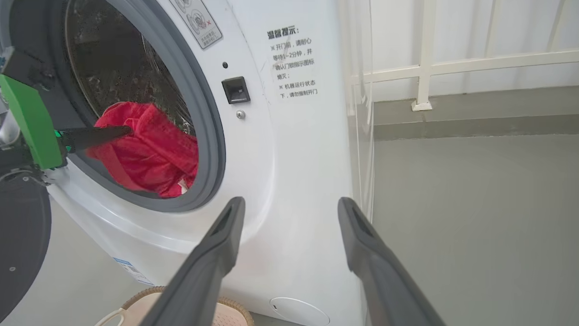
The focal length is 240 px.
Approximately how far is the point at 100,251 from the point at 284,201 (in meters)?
0.811

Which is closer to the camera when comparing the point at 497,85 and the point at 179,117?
the point at 179,117

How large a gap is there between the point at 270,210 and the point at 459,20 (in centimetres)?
90.9

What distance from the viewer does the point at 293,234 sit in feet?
0.871

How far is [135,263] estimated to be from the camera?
0.493 m

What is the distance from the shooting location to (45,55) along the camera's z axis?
0.301 metres

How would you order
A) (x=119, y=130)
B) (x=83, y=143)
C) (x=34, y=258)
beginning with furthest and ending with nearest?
1. (x=34, y=258)
2. (x=119, y=130)
3. (x=83, y=143)

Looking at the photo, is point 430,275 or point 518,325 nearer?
point 518,325

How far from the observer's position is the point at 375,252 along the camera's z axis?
6.7 centimetres

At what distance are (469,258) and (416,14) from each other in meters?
0.744

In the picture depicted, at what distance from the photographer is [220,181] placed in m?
0.282

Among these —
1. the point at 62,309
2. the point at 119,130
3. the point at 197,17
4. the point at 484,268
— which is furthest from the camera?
the point at 62,309

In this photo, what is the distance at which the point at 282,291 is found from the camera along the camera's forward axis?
1.164 ft

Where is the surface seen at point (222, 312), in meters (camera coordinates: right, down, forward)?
(-0.112, 0.252, 0.380)

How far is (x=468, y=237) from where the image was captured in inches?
20.51

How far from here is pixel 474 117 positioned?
2.576ft

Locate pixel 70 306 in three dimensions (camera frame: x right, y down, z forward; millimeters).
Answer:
(-586, 382, 569)

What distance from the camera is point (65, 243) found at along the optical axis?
743 millimetres

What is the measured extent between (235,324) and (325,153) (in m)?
0.352

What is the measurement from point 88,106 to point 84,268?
589 millimetres

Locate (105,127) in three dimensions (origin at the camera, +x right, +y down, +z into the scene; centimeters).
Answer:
(-23.7, -4.6, 28.8)

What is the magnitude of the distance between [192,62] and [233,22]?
0.057m
